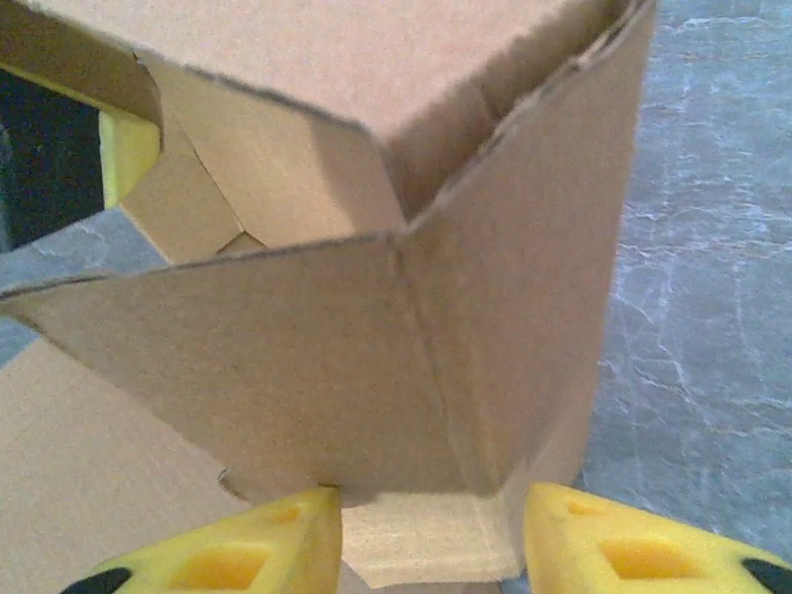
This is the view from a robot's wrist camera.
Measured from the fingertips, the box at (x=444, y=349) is 4.4 cm away.
